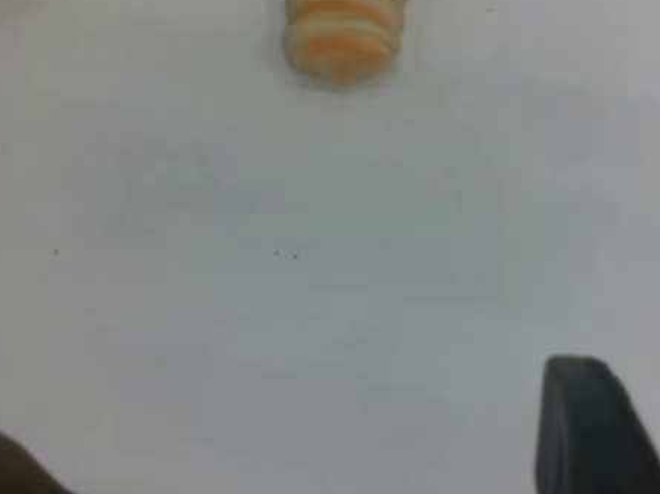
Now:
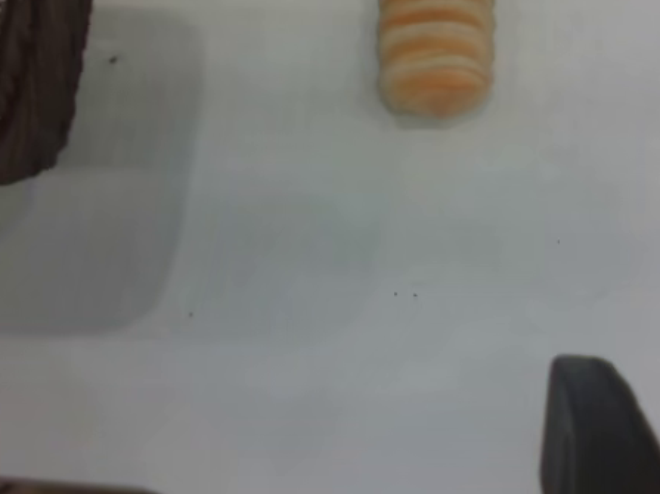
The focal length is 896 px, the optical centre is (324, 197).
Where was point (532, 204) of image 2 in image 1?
[421, 180]
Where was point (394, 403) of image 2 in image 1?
[261, 362]
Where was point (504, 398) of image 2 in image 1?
[370, 367]
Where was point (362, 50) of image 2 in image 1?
[271, 3]
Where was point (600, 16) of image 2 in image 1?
[508, 5]
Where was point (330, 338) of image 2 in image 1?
[203, 291]
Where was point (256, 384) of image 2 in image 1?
[120, 330]
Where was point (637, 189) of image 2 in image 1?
[522, 178]
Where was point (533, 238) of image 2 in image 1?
[418, 213]
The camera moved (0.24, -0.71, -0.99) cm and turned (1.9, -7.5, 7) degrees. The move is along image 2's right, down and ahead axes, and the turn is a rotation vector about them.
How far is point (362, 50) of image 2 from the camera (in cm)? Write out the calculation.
Same point in image 1: (271, 3)
Lens distortion: small
Without the rotation = (271, 3) rotated by (-1.9, 7.5, -7) degrees = (367, 35)
Parallax in y = 35 - 50 = -15 px
Pixels from centre = 35 - 197 = -162 px
Depth = (focal length * move down - pixels from centre * move ahead) / parallax = (896 * (-0.71) - (-162) * (-0.99)) / (-15) = (-636.16 - 160.38) / (-15) = -796.54 / (-15) = 53.1 cm
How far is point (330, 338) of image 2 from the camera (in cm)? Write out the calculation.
Same point in image 1: (203, 291)
Lens distortion: small
Without the rotation = (203, 291) rotated by (-1.9, 7.5, -7) degrees = (335, 327)
Parallax in y = 327 - 338 = -11 px
Pixels from centre = 327 - 197 = 130 px
Depth = (focal length * move down - pixels from centre * move ahead) / parallax = (896 * (-0.71) - 130 * (-0.99)) / (-11) = (-636.16 - (-128.7)) / (-11) = -507.46 / (-11) = 46.1 cm
